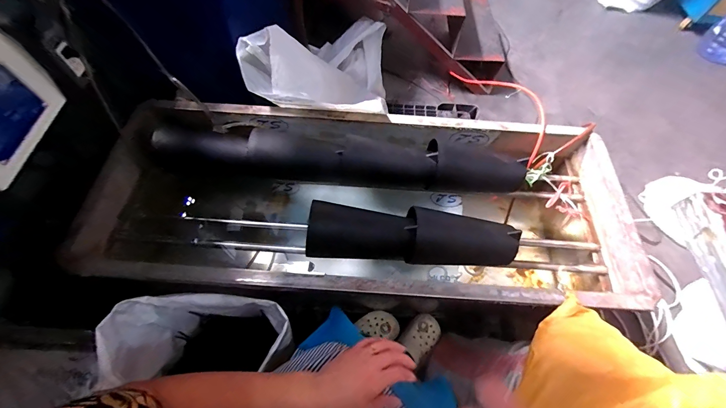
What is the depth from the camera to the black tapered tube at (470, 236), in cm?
73.3
